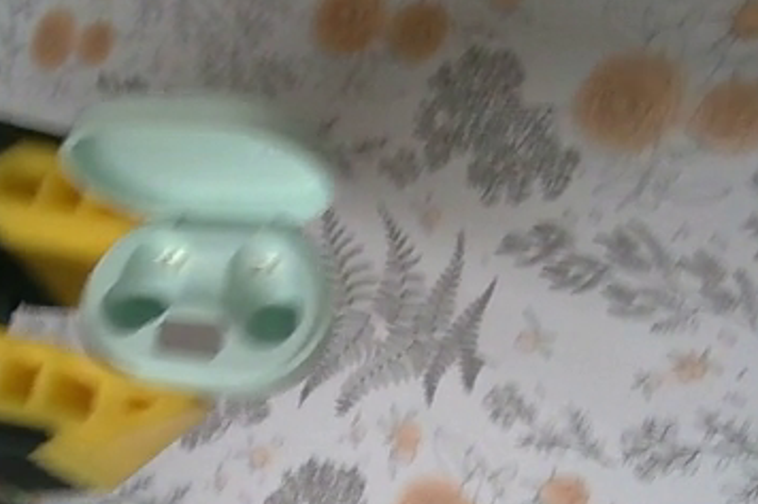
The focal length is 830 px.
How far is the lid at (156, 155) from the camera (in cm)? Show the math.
Actual span ≈ 5.6 cm
Endpoints: (62, 150), (326, 165)
Span in pixels = √((326 - 62)² + (165 - 150)²) = 264 px
Distance from the camera = focal length · actual span / span in pixels = 830 · 5.6 / 264 = 17.6 cm
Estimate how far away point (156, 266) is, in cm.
19.3
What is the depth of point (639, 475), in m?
0.32
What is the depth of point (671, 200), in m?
0.33
